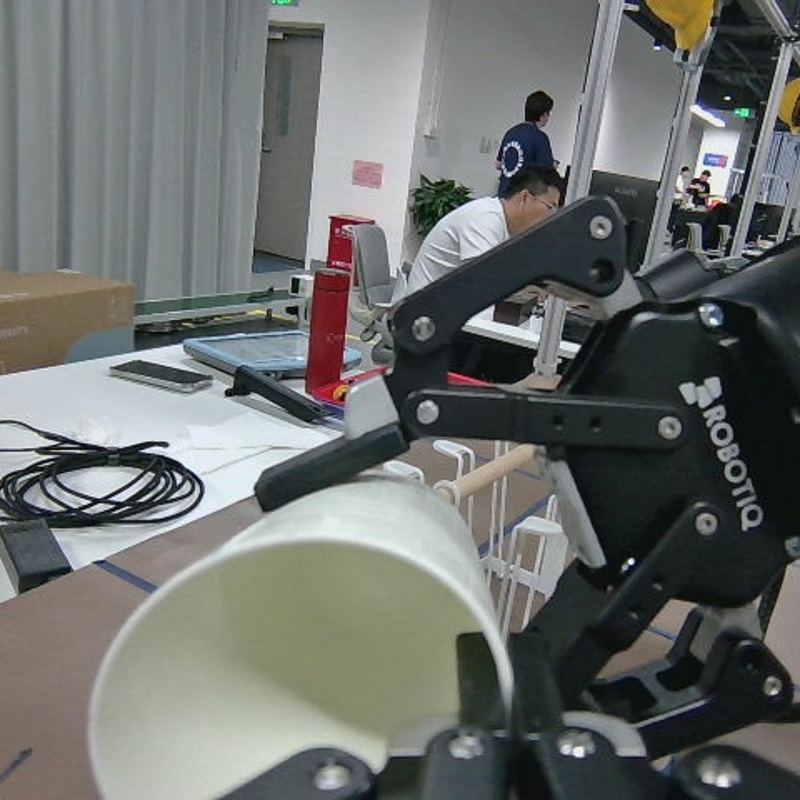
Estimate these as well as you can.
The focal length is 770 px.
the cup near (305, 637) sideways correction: Left: 5.1 centimeters.
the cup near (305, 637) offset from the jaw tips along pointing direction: 4.3 centimeters.
